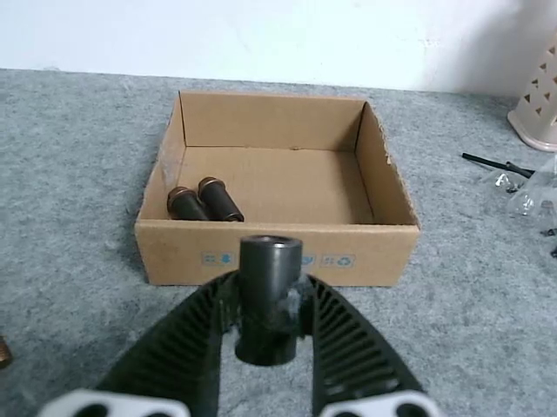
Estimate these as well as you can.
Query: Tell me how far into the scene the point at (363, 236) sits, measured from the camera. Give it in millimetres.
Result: 210 mm
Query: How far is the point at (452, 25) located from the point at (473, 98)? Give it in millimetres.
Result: 87 mm
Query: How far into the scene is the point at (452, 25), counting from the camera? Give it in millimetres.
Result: 410 mm
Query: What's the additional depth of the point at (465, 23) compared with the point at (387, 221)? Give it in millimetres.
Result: 148 mm
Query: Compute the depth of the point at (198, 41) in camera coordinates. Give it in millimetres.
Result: 406 mm
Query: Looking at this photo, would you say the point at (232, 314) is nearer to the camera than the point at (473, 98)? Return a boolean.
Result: true
